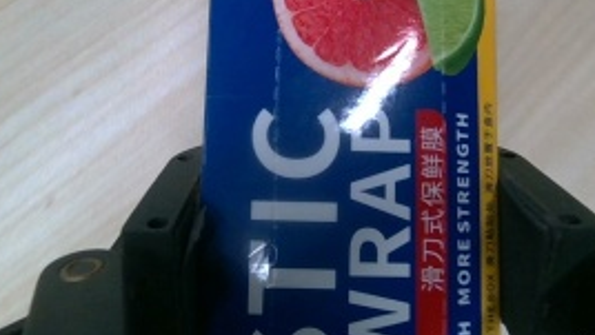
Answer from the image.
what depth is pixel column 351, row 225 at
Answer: 8.2 cm
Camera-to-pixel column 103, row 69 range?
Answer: 15.6 cm
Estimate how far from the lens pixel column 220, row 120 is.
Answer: 8.3 cm
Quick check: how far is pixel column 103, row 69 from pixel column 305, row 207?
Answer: 10.5 cm
